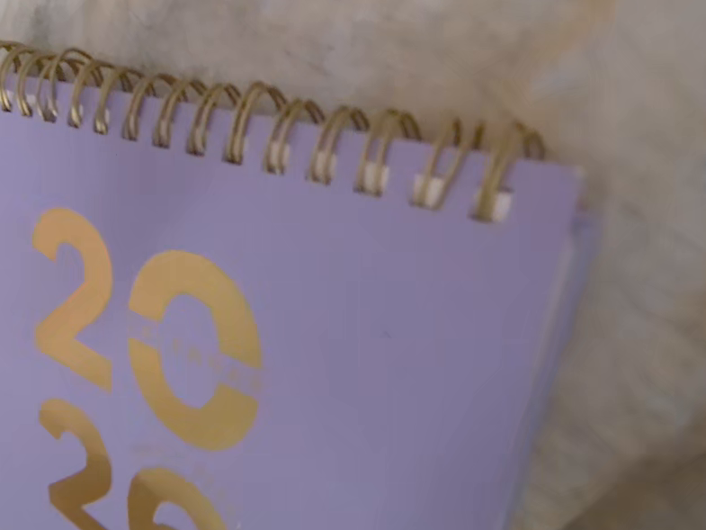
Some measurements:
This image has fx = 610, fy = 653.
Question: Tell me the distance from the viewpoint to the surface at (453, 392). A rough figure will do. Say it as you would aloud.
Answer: nine centimetres

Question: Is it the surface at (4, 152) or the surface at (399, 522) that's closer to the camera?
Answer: the surface at (399, 522)

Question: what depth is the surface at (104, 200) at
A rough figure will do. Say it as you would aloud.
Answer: twelve centimetres

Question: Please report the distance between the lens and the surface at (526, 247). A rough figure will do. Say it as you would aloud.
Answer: eight centimetres

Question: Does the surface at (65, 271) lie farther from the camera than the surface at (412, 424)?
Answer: yes

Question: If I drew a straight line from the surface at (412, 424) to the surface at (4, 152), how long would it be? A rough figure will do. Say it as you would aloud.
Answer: eleven centimetres

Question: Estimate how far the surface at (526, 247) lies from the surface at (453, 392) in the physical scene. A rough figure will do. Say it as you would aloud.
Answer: two centimetres

